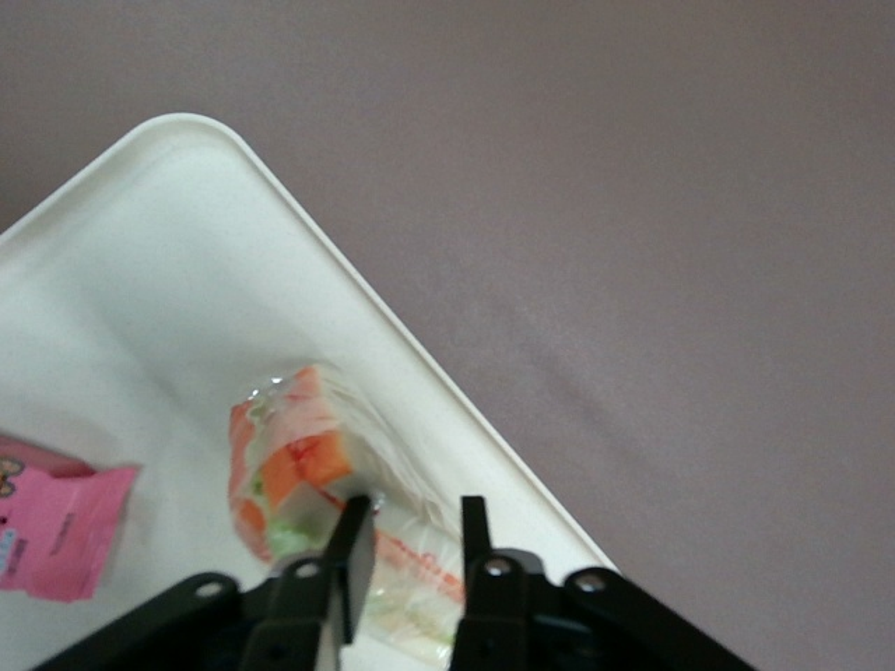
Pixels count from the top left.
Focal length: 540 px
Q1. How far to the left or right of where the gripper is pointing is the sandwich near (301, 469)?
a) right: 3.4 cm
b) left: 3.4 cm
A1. b)

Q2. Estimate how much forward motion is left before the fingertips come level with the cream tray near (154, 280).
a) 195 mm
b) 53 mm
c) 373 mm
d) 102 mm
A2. d)

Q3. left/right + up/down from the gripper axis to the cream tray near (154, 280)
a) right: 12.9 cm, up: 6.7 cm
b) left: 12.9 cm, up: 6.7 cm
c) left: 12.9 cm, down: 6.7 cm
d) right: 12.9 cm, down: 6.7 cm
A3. b)

